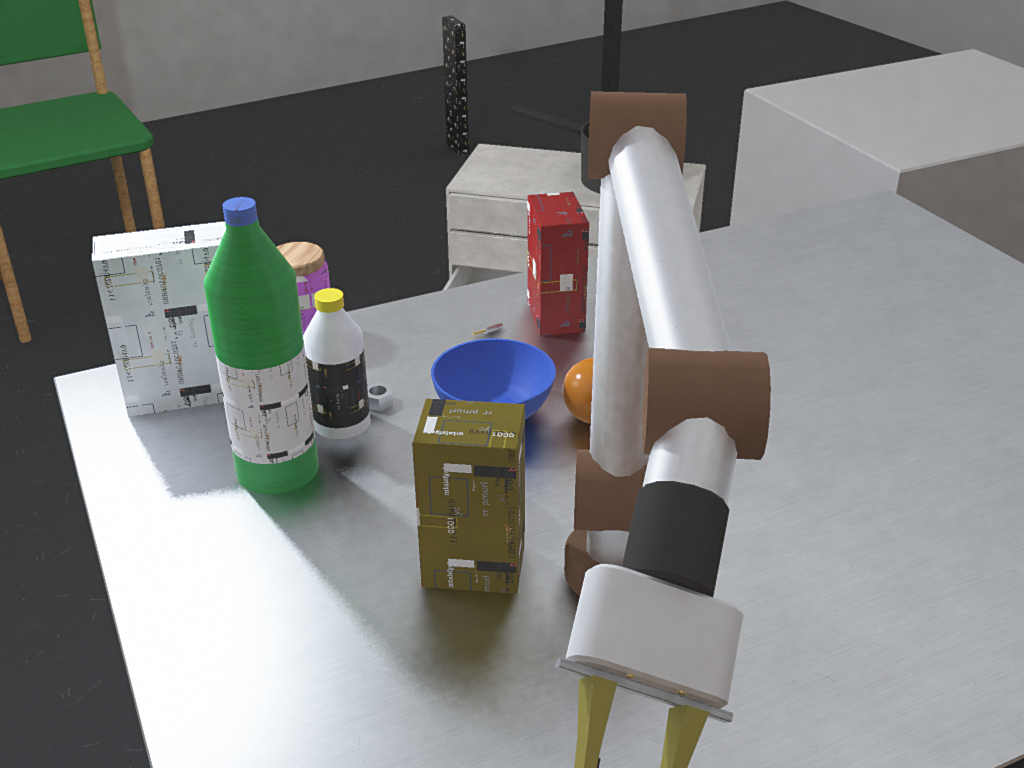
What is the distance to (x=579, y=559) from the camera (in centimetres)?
107.8

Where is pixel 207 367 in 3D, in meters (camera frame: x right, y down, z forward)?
(-0.349, -0.019, 1.328)

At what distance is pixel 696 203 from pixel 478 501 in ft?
5.457

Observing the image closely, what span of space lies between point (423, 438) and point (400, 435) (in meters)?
0.297

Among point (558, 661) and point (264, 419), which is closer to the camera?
point (558, 661)

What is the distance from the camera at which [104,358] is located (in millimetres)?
2856

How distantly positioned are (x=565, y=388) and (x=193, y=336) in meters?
0.422

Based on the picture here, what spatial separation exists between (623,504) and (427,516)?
0.177m

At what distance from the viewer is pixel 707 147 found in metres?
3.976

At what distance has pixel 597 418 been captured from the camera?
102.5 cm

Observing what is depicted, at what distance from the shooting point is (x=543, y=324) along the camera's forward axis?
57.93 inches

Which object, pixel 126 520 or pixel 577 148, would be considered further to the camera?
pixel 577 148

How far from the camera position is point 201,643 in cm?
103.9

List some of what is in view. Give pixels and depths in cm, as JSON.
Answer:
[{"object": "nut", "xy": [380, 396], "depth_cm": 133.8}, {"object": "bottle", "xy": [260, 356], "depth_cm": 112.3}]

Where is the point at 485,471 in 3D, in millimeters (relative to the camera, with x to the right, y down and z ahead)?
(-23, 76, 1013)

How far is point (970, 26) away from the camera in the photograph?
15.287 ft

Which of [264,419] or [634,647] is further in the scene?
[264,419]

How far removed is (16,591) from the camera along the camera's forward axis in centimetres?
217.1
